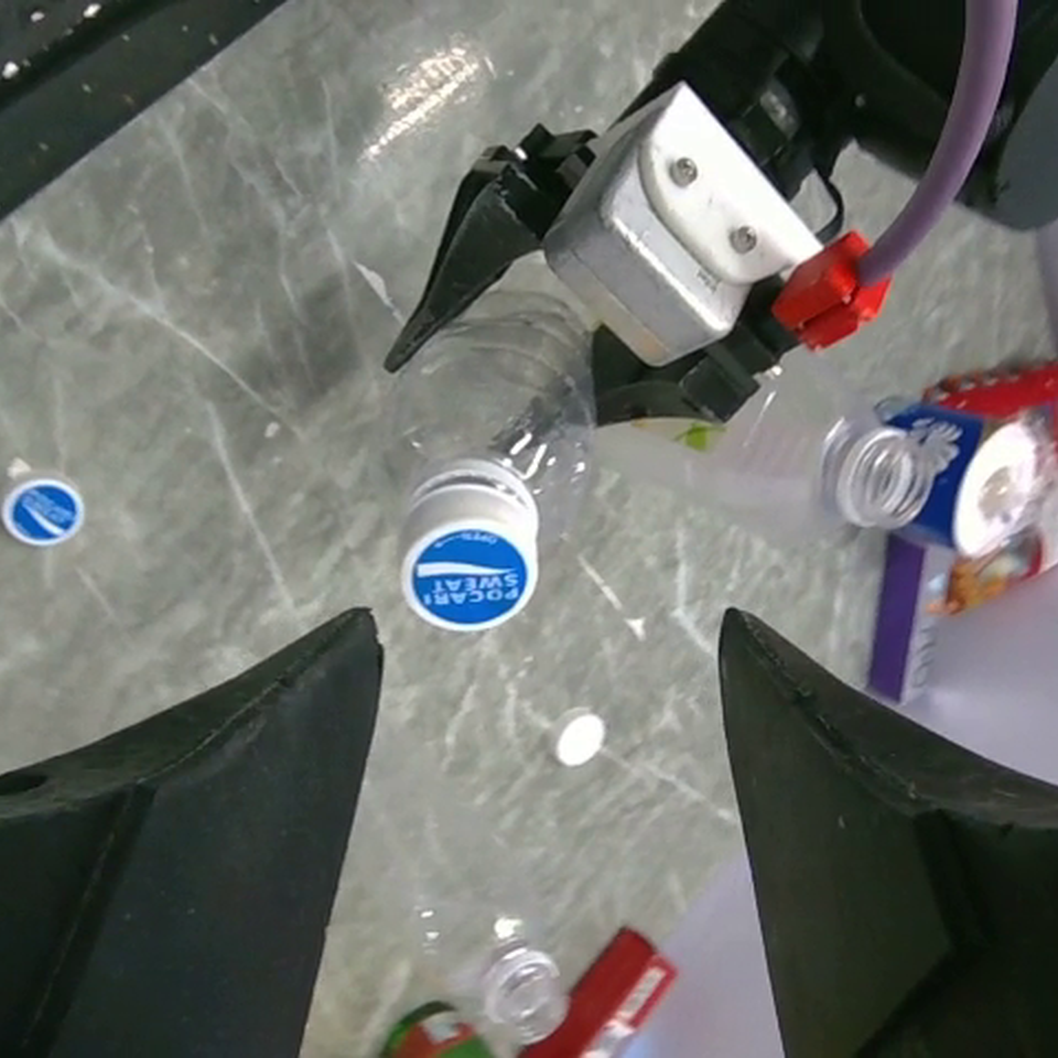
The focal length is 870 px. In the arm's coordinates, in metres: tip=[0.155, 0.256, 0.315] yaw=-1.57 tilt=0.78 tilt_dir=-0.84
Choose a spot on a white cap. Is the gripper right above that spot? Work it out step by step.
White cap: pixel (468, 574)
Where the gripper would land: (428, 549)
Error right in the picture ≈ 0.007 m
Error up in the picture ≈ -0.007 m
Picture right, in the arm's axes = (cos(yaw), sin(yaw)) = (cos(-1.57), sin(-1.57)) = (0.001, -1.000)
Picture up, in the arm's axes = (-sin(yaw), cos(yaw)) = (1.000, 0.001)
Move = error right * picture right + error up * picture up = 0.007 * (0.001, -1.000) + (-0.007) * (1.000, 0.001) = (-0.007, -0.007) m
New position = tip + move = (0.155, 0.256) + (-0.007, -0.007) = (0.148, 0.249) m
Length of the move = sqrt((-0.007)^2 + (-0.007)^2) = 0.010 m
Lined up (within 0.02 m)? 0.010 < 0.02, so yes
